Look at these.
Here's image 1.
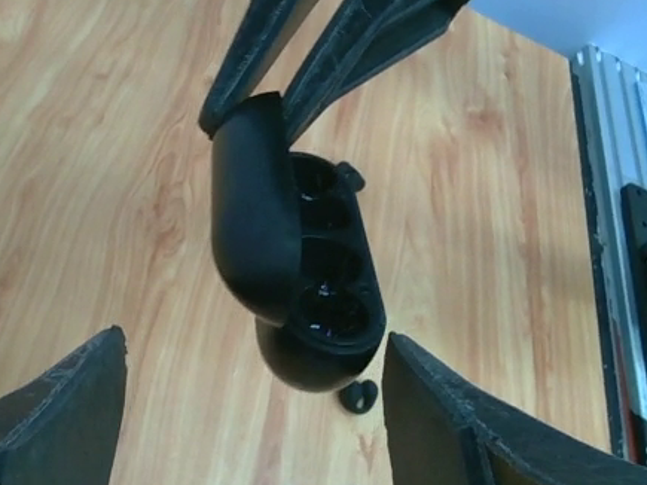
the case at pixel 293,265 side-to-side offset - 0.8 cm to the right.
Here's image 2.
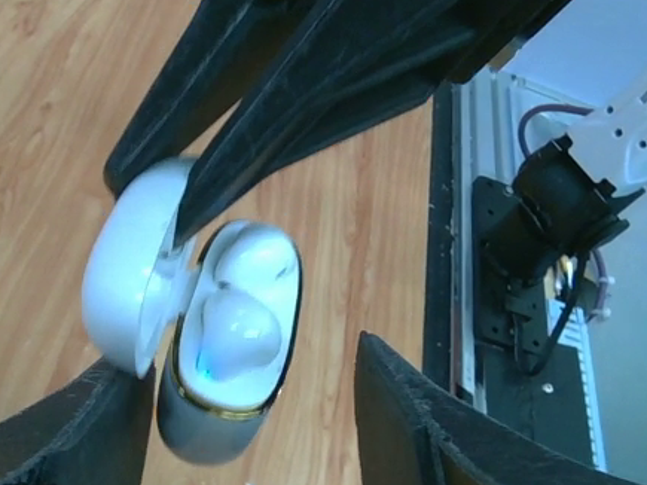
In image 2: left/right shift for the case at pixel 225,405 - 0.5 cm to the left.
